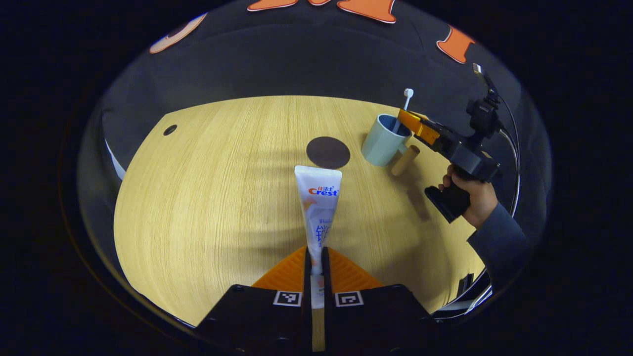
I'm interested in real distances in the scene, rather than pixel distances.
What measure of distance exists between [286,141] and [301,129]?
0.208 ft

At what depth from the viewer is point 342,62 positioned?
1.239 feet

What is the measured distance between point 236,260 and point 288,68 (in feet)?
1.978

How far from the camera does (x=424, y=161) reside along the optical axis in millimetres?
392

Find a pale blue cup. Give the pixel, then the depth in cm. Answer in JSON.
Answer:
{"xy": [382, 143], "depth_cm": 30.1}

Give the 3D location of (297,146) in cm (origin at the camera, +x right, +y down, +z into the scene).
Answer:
(-4.0, -8.8, 34.5)

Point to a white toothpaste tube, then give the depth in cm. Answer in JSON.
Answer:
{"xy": [318, 198], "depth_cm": 11.7}

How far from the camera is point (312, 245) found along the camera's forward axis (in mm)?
121

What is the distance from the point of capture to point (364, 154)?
354mm

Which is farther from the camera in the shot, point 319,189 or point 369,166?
point 369,166

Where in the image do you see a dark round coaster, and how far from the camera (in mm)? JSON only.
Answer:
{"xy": [328, 152], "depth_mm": 345}

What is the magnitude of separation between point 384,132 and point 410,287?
0.360 meters

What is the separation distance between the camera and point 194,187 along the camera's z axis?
0.834 feet

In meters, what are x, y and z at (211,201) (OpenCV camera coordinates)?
(-0.194, 0.045, 0.245)

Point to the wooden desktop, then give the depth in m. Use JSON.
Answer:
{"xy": [213, 198], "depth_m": 0.250}

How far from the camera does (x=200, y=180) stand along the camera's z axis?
0.265 meters

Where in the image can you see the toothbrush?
(408,94)

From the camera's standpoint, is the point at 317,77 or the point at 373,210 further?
the point at 317,77

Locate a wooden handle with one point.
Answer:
[405, 160]

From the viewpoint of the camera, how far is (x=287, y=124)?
383 mm

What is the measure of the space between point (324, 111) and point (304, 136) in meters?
0.151

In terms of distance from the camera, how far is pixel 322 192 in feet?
0.385
